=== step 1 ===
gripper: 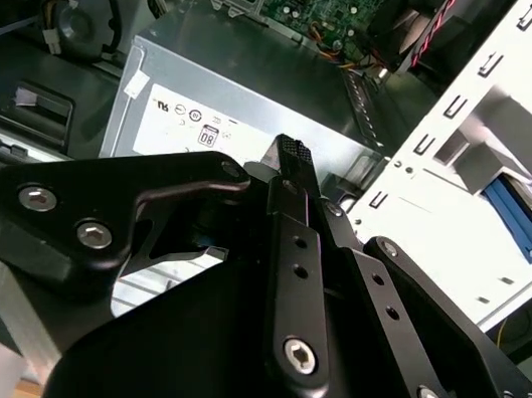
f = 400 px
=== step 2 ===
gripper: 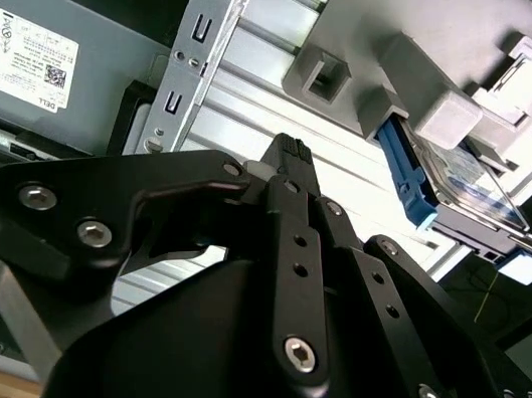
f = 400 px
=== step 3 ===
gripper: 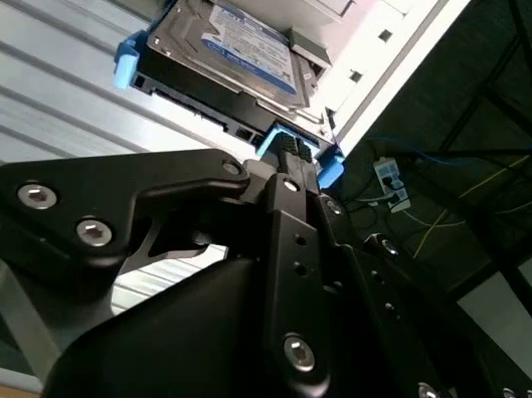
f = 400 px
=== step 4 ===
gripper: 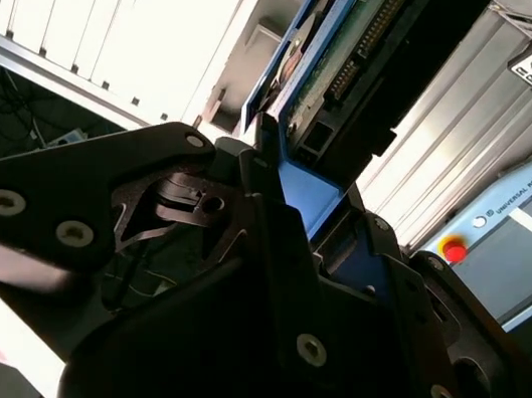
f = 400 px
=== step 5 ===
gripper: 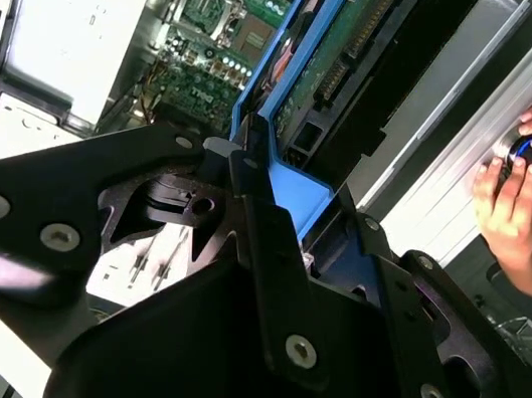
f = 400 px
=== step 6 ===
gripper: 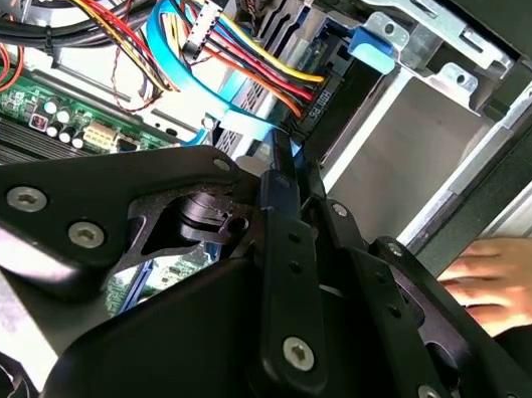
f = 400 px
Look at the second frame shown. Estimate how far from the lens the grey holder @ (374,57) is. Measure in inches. I'd estimate 12.9 in.
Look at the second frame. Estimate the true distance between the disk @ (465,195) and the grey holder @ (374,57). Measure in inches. Somewhere around 5.6 in.
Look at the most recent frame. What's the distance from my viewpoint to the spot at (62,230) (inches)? 2.7 in from the camera.
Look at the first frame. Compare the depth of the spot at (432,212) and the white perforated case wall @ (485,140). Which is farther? The spot at (432,212), it's more distant.
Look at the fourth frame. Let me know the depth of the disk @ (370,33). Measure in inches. Close to 4.6 in.
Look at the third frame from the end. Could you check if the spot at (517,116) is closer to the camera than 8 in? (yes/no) no
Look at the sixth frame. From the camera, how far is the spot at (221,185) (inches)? Roughly 4.3 in.
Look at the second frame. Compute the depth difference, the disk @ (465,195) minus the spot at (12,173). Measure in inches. By about 7.0 in.
